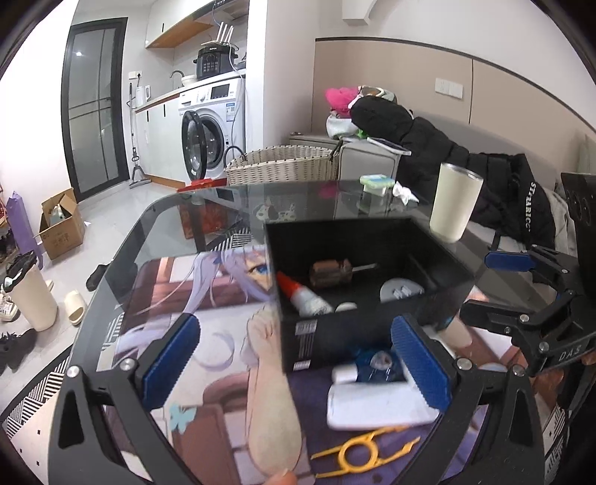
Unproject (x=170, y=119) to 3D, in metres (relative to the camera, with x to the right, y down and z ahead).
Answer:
(-1.052, -1.076, 1.481)

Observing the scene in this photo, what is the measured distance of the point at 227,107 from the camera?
3.452ft

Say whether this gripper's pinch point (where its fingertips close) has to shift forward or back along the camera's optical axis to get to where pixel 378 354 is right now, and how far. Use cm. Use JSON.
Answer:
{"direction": "forward", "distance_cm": 3.2}

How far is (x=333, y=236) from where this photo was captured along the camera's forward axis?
0.239 metres

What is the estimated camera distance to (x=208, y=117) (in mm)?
1139

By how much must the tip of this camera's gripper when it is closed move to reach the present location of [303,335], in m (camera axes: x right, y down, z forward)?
(0.005, 0.020, 0.005)

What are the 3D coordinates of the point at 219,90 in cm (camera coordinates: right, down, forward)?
(-43.6, -89.7, 102.3)

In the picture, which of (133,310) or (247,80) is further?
(247,80)

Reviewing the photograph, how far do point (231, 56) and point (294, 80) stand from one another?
19.19 inches

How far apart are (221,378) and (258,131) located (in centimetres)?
118.6

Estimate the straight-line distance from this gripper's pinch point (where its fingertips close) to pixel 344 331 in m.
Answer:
0.039

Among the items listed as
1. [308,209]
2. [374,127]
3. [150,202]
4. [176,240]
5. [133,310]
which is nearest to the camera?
[133,310]

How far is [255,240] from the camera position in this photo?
0.338 m

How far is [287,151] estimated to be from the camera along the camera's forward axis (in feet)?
3.708

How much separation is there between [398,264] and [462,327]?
117 millimetres

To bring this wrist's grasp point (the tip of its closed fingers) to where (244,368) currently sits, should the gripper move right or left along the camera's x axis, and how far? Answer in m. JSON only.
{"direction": "left", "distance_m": 0.043}

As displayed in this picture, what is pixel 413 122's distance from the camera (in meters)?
0.764

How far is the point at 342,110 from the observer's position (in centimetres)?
99.8

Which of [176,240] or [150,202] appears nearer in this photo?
[176,240]

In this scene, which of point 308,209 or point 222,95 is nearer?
point 308,209

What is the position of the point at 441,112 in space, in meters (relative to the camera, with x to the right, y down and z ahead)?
(0.838, -0.784, 0.956)

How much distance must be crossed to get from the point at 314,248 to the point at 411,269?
121 mm

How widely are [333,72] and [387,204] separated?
126.4cm

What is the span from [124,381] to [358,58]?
65.03 inches

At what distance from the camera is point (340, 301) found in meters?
0.231

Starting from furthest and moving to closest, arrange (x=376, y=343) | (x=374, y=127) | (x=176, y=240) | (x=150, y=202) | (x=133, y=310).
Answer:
(x=150, y=202)
(x=374, y=127)
(x=176, y=240)
(x=133, y=310)
(x=376, y=343)

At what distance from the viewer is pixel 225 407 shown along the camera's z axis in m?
0.136
